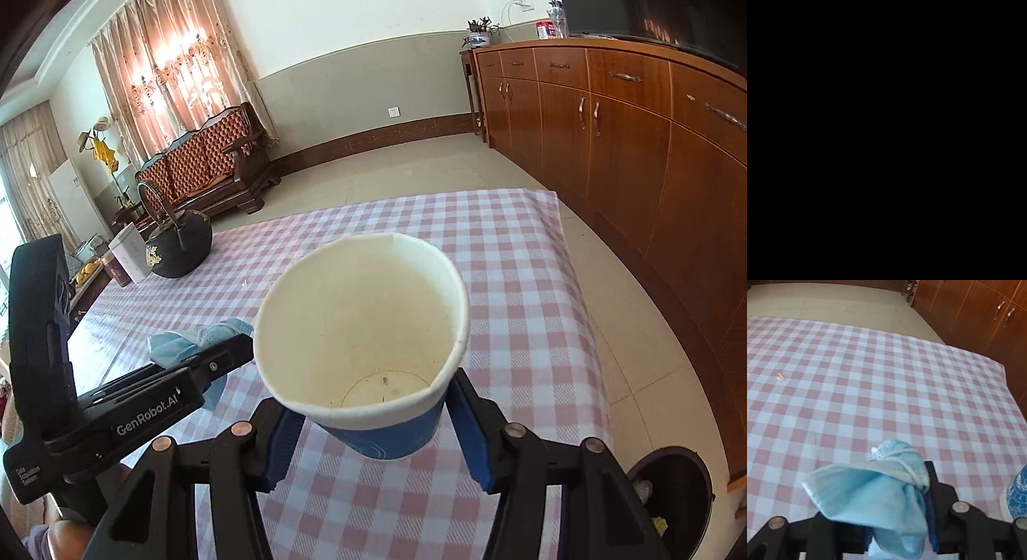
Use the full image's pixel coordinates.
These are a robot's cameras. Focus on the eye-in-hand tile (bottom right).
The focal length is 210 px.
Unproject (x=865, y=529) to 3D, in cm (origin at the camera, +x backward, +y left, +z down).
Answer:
(-7.4, 0.9, 4.3)

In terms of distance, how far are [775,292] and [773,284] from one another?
36.2 centimetres

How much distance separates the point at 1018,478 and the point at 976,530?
0.301 feet

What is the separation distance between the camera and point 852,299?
1.746m

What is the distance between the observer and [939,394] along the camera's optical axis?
0.273 meters

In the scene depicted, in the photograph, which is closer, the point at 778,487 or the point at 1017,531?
the point at 1017,531

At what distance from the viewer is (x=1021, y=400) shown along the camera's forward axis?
35.25 inches

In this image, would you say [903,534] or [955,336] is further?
[955,336]

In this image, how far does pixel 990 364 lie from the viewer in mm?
384

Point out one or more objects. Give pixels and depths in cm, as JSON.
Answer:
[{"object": "crumpled blue face mask", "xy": [878, 500], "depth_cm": 7.4}, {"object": "checked tablecloth", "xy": [767, 403], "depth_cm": 20.2}]

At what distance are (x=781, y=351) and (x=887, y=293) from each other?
2.301 metres

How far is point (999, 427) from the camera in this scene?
25.8 centimetres

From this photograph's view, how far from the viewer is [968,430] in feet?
0.788

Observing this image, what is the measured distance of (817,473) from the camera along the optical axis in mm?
72

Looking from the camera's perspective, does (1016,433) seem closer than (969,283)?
Yes

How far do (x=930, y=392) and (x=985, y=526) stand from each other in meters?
0.223

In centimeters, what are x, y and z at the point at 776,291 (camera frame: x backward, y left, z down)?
(-162.0, 113.1, -127.0)

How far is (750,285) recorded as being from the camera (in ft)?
5.227
